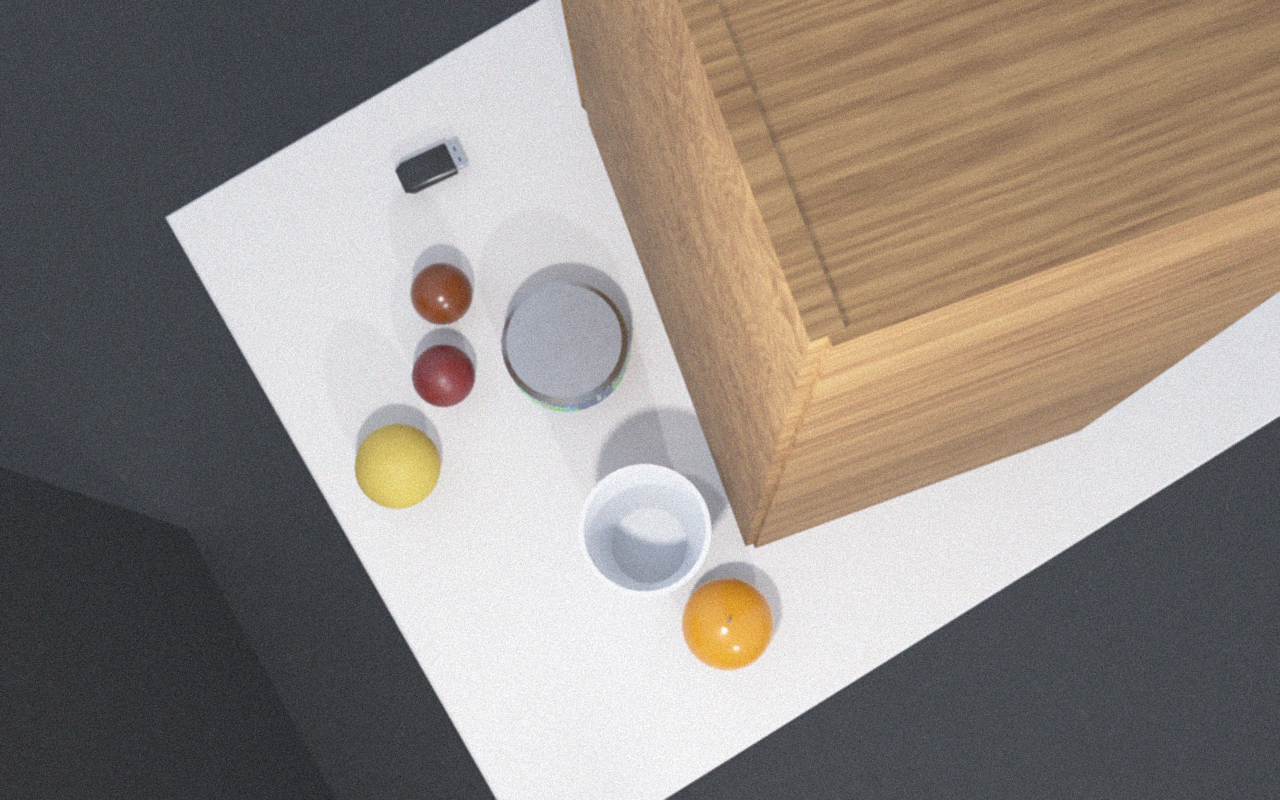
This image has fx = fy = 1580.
Compared to the ball at x=443, y=375, how much farther from the lens is pixel x=508, y=12? 97.1cm
which is deeper pixel x=700, y=738 or pixel x=957, y=338 pixel x=700, y=738
Is the can at x=565, y=346 less than 200cm from the camera? Answer yes or no. yes
Checking: how far is the ball at x=443, y=375 from the cup at x=644, y=530? 16.9cm
